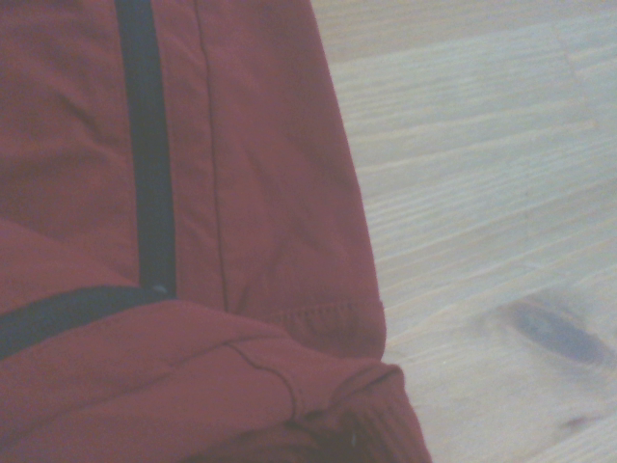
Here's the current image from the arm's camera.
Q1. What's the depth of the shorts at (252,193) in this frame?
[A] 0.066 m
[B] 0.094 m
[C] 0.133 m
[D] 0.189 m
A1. [D] 0.189 m

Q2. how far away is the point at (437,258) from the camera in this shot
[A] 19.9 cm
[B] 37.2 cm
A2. [A] 19.9 cm

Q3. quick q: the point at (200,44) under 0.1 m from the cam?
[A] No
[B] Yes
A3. [A] No

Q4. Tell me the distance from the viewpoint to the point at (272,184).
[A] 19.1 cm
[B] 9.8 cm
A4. [A] 19.1 cm

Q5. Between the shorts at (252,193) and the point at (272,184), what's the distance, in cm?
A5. 0.8 cm.

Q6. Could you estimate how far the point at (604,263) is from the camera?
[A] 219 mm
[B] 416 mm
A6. [A] 219 mm

